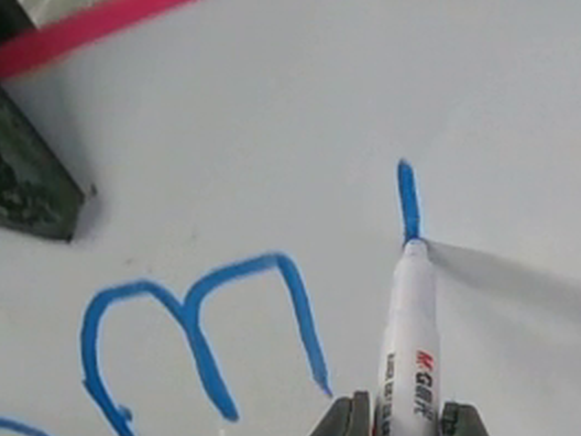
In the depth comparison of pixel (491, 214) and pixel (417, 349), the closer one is pixel (417, 349).
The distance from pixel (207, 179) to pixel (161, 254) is 0.8 in.
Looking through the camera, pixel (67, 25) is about 7.2 in away.
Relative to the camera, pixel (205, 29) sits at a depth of 7.0 in.
